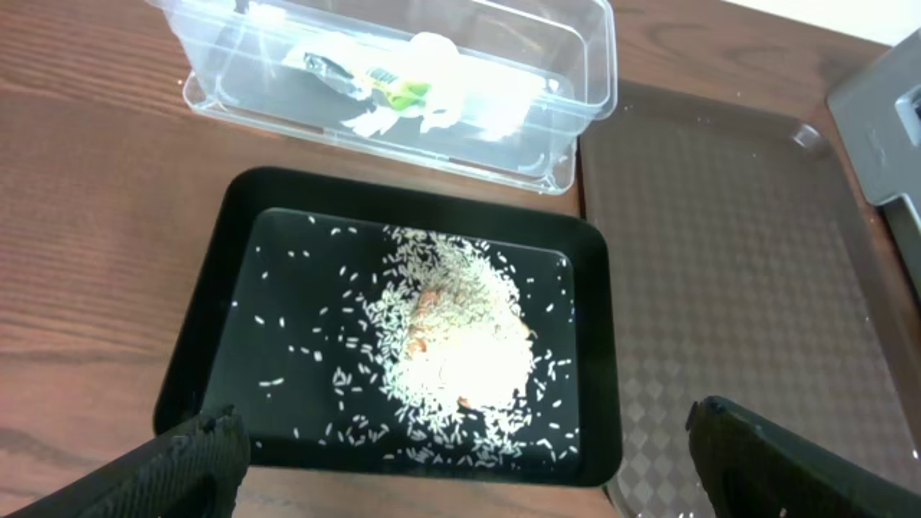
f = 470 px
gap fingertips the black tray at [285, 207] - 293 mm
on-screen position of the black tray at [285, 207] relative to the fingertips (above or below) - above
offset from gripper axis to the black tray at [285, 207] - left: 132 mm and down: 46 mm
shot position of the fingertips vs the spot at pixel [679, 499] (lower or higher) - higher
